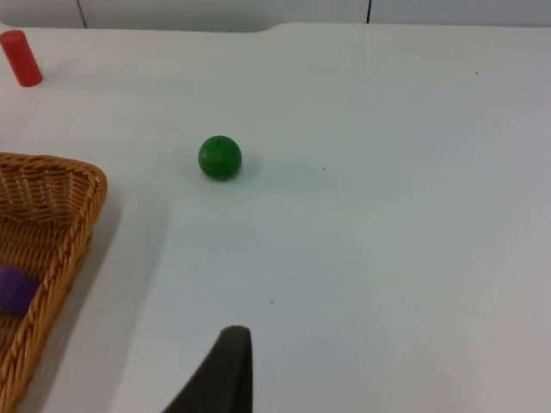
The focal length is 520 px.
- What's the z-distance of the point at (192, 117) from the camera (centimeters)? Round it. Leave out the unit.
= 61
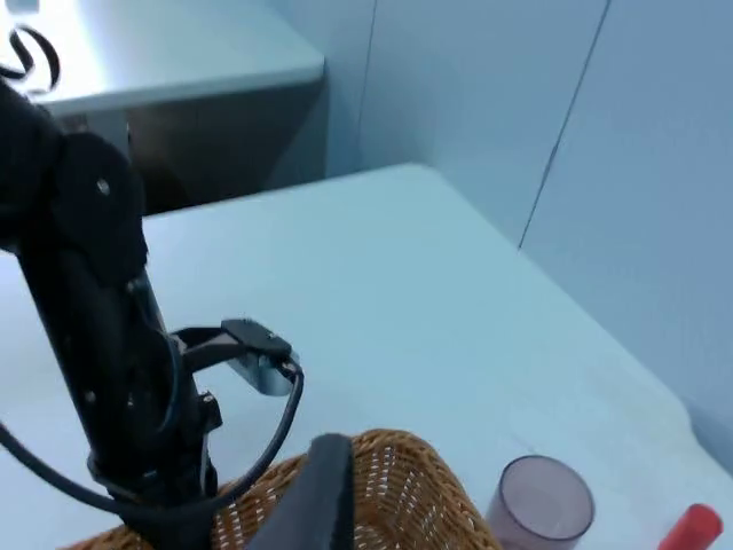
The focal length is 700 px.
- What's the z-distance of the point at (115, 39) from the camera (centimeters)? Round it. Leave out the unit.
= 120
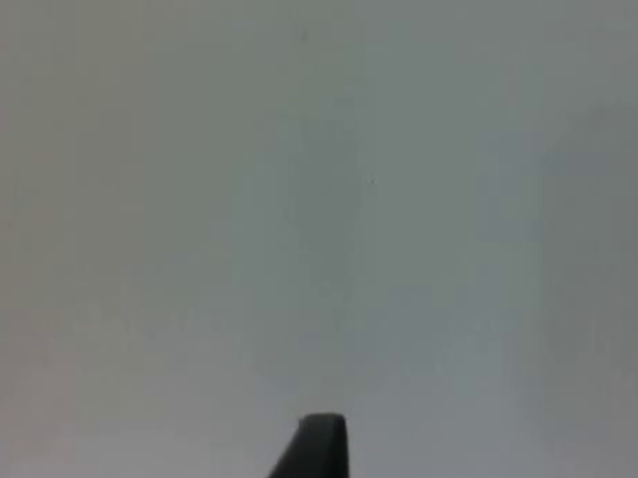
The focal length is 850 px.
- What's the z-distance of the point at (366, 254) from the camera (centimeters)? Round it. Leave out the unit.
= 36
